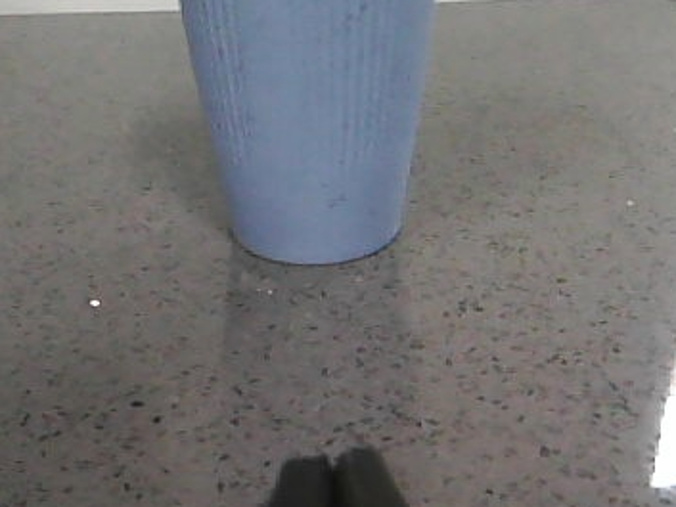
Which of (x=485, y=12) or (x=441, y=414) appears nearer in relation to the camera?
(x=441, y=414)

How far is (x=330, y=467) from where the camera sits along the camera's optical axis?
0.111 m

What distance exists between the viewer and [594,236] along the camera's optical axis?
1.016 ft

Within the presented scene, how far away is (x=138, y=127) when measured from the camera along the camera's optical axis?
400mm

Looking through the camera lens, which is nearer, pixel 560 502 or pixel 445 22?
pixel 560 502

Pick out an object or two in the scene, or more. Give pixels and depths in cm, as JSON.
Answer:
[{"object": "pale blue cup", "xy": [305, 48], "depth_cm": 24.8}, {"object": "grey speckled tabletop", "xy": [10, 406], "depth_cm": 23.2}]

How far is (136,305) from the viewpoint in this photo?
27.3 cm

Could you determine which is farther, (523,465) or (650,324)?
(650,324)

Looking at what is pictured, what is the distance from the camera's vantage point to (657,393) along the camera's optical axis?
0.778 ft

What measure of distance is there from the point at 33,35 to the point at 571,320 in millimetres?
361

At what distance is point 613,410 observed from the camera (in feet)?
0.758

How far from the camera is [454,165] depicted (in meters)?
0.362

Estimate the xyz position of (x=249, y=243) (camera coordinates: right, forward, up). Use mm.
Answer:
(-28, 296, 3)

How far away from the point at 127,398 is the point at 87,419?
1.1cm

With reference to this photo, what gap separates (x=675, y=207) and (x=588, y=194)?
0.029 m

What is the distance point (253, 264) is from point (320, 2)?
88mm

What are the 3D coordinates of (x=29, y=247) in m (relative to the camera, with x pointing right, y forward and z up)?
(-0.100, 0.305, 0.002)

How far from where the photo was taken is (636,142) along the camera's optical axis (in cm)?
38.1
